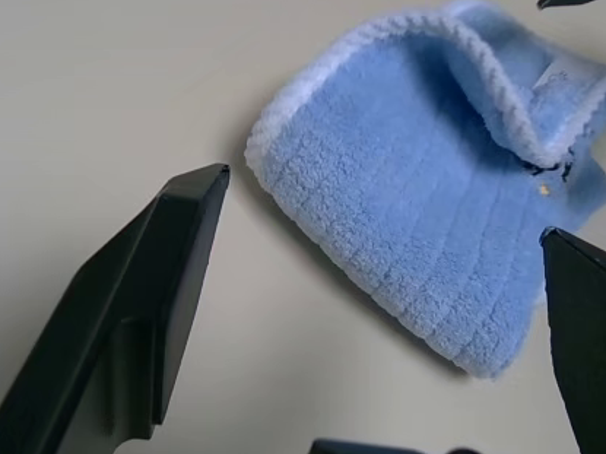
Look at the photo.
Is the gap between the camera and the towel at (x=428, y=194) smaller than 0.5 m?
Yes.

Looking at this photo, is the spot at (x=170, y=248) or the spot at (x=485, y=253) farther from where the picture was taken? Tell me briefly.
The more distant is the spot at (x=485, y=253).

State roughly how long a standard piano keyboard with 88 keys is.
A standard 88-key piano keyboard is roughly 1.2 metres long.

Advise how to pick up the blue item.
Pinch a raised fold and lift gently

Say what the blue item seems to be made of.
Soft, fluffy fabric

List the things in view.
Blue cloth with white edging, black gripper fingers, pale surface, dark objects partly in view at the edges

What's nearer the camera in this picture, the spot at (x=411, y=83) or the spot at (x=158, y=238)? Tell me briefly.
It's the spot at (x=158, y=238).

